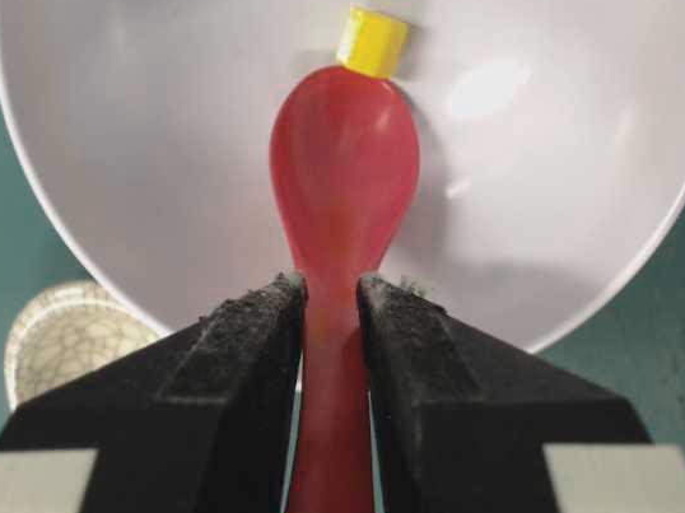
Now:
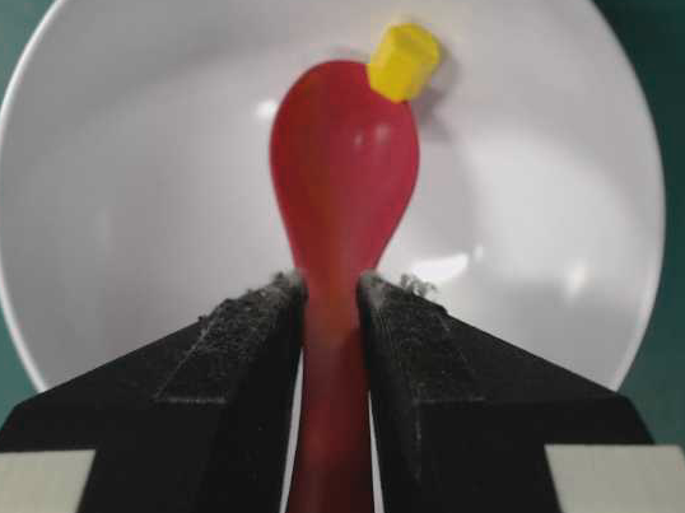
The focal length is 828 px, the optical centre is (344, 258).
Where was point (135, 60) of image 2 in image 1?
out of view
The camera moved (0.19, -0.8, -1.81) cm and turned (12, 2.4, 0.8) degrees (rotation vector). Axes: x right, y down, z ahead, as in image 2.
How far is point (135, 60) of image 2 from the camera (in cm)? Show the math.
Same point in image 1: out of view, so can't triangulate
Depth by eye ≈ 21.3 cm
